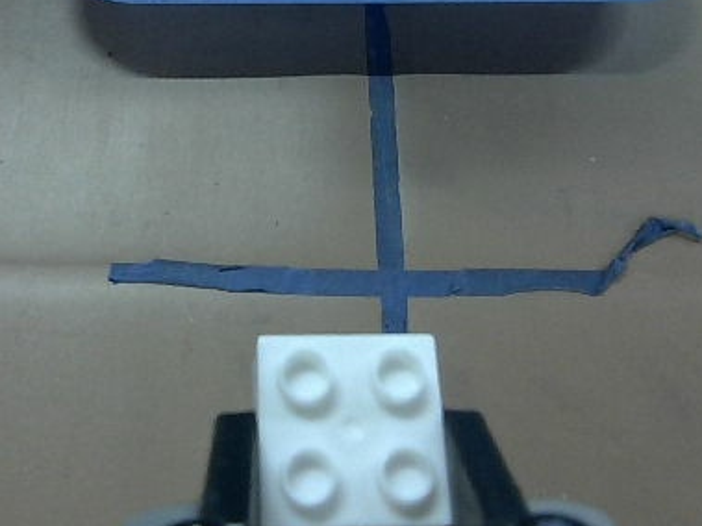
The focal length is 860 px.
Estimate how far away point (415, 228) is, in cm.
32.3
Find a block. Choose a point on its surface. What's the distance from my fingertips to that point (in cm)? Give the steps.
Where the fingertips would meet: at (348, 465), depth ≈ 16.0 cm
Block: at (349, 404), depth ≈ 14.8 cm
Forward = object depth − fingertip depth = 14.8 − 16.0 = -1.2 cm
Right of the fingertips ≈ -0.1 cm
Down from the fingertips ≈ -1.5 cm
Distance = √(forward² + right² + down²) = √((-1.2)² + (-0.1)² + (-1.5)²) = 1.9 cm
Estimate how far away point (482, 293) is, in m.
0.314
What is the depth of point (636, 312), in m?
0.314
